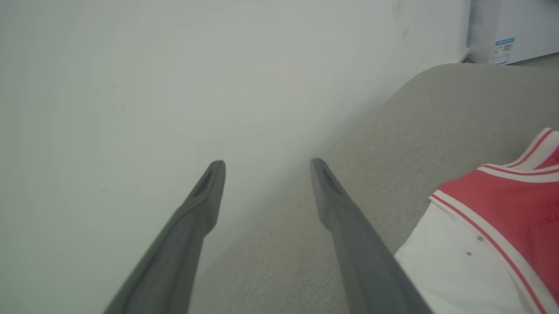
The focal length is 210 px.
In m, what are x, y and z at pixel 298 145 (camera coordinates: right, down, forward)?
(0.054, -0.014, 0.547)

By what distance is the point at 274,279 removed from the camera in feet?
0.91

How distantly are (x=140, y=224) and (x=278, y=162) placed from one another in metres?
0.31

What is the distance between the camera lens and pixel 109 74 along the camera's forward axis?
298 millimetres

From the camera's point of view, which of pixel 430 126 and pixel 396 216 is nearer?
pixel 396 216

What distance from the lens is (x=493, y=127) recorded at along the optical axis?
317 millimetres

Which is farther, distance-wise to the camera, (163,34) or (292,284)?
(163,34)

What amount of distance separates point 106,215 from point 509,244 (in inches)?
21.67

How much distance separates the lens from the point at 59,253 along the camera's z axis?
33.3 centimetres

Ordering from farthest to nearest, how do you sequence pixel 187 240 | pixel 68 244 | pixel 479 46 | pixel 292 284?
pixel 479 46 > pixel 68 244 > pixel 292 284 > pixel 187 240

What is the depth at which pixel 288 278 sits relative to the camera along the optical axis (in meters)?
0.27

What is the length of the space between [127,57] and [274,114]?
277 mm

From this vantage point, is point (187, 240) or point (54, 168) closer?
point (187, 240)

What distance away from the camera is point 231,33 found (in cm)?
37.0

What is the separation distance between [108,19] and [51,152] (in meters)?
0.20

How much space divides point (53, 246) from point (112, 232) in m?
0.08

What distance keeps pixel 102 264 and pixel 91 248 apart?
0.04 metres

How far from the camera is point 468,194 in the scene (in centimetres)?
25.1

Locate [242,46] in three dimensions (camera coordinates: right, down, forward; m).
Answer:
(-0.063, -0.189, 0.387)

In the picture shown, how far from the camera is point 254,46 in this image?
0.40m

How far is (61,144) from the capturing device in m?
0.29

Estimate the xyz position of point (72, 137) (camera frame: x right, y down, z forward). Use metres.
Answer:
(-0.292, -0.019, 0.297)

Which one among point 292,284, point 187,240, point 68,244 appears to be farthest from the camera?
point 68,244
